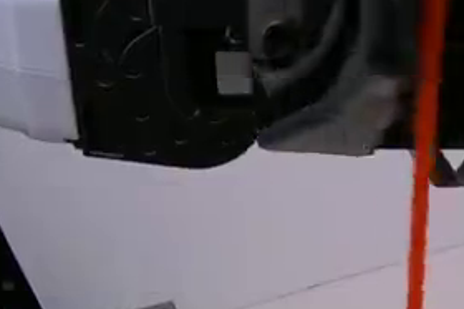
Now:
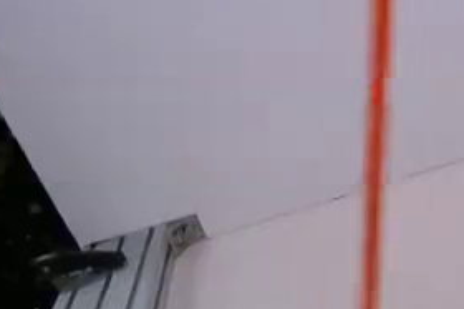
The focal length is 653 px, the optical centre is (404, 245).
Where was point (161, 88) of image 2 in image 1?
[145, 180]
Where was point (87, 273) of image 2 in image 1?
out of view
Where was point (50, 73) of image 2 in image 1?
[38, 164]
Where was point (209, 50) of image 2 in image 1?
hidden
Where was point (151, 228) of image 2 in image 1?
out of view
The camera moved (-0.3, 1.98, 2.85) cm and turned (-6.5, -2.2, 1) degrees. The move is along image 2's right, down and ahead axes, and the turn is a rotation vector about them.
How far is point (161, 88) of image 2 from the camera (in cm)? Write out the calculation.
Same point in image 1: (145, 180)
Lens distortion: small
Without the rotation = (145, 180) rotated by (6.5, 2.2, -1) degrees = (168, 110)
Disparity in y = 110 - 88 = 22 px
Pixels from centre = 110 - 245 = -135 px
Depth = (focal length × move down - pixels from centre × move ahead) / disparity = (653 × 1.98 - (-135) × 2.85) / 22 = (1292.94 - (-384.75)) / 22 = 1677.69 / 22 = 76.3 cm
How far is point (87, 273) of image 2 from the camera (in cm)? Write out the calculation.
Same point in image 1: out of view, so can't triangulate
Estimated depth ≈ 78.3 cm
